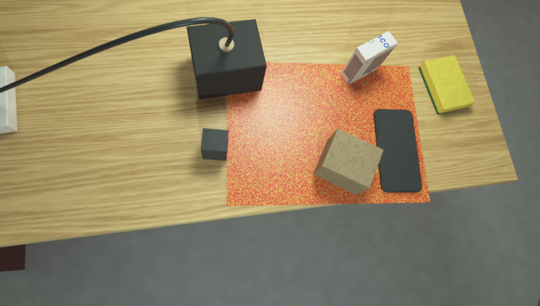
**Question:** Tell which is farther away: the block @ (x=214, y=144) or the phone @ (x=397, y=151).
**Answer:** The phone

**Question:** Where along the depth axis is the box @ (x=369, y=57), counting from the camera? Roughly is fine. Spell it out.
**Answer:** Six hundred two millimetres

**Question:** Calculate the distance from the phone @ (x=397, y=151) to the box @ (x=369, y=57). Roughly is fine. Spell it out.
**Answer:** One hundred seventy-eight millimetres

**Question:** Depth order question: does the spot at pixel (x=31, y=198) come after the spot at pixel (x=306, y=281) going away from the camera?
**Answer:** No

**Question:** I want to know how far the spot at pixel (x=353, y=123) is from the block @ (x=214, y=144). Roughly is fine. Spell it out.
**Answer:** Two hundred sixty-six millimetres

